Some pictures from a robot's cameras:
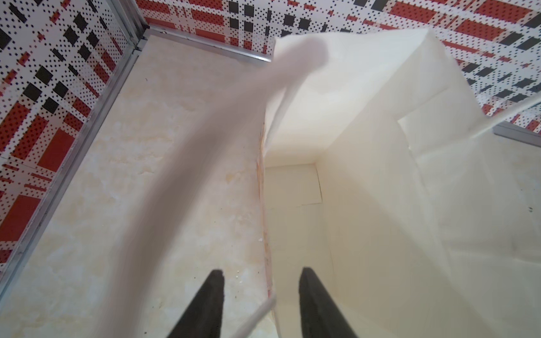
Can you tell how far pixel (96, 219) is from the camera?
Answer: 13.0 inches
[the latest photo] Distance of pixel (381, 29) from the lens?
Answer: 15.5 inches
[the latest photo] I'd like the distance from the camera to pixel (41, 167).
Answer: 13.9 inches
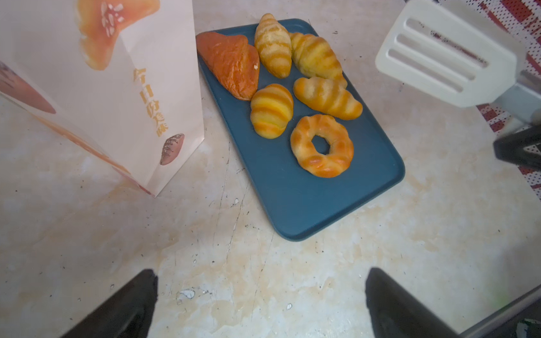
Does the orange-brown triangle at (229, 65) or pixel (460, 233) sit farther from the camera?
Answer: pixel (460, 233)
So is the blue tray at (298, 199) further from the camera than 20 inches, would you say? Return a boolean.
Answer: false
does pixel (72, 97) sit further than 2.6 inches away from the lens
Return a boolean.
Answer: true
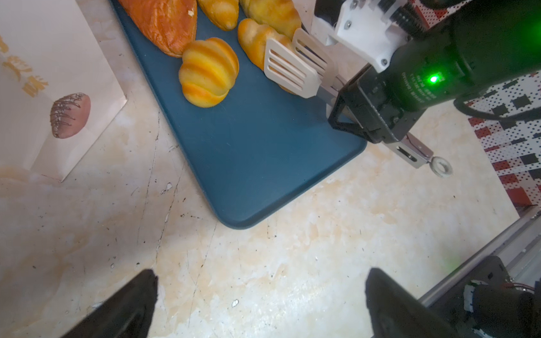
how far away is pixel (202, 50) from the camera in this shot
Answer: 9.5 inches
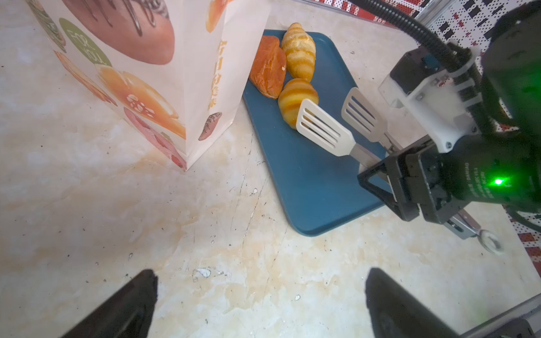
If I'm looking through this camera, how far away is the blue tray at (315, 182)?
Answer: 14.1 inches
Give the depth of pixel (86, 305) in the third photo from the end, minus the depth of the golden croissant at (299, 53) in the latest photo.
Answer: -6.6 inches
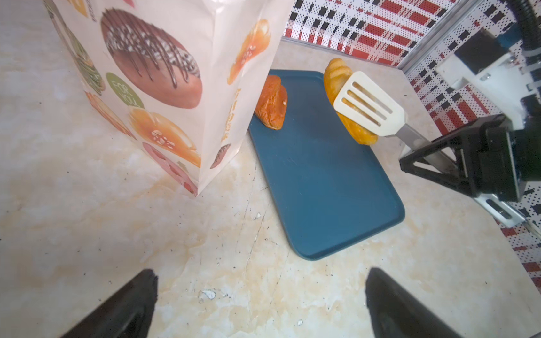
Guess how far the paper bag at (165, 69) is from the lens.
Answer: 5.5 inches
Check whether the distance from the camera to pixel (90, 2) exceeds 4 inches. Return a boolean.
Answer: true
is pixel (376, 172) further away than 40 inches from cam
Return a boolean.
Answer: false
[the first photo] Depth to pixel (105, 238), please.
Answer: 12.8 inches
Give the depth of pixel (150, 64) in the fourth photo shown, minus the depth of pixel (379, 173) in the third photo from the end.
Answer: -8.8 inches
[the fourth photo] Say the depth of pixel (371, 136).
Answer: 12.2 inches
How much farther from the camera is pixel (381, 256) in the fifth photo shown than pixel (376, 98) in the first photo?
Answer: 7.5 inches
